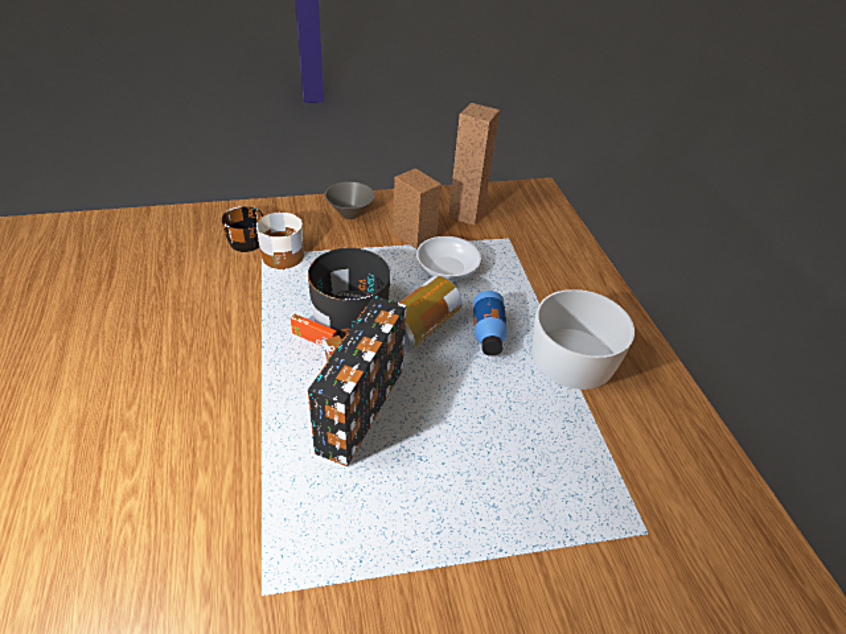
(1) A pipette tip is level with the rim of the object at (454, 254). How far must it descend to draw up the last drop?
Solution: 2.6 centimeters.
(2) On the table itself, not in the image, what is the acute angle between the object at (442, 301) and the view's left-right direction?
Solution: 51 deg.
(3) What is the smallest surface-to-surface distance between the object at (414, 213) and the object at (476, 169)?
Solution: 6.7 centimeters.
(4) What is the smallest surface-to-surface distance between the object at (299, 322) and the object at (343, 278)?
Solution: 1.1 centimeters.
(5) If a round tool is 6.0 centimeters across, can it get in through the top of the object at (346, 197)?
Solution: Yes.
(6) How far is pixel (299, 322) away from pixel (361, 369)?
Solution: 22.1 centimeters.
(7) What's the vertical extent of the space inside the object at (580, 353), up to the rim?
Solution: 7.3 centimeters.
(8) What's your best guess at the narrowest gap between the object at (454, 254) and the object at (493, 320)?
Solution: 6.0 centimeters.
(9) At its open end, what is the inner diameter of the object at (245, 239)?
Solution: 6.4 centimeters.
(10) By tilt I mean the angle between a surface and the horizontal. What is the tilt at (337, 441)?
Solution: 90 deg.
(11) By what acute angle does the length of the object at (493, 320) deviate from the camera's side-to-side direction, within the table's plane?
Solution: 89 deg.
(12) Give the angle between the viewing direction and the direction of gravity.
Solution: 46 deg.
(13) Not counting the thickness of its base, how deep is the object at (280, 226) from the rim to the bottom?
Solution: 6.4 centimeters.
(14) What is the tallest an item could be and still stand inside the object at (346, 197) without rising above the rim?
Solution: 4.0 centimeters.
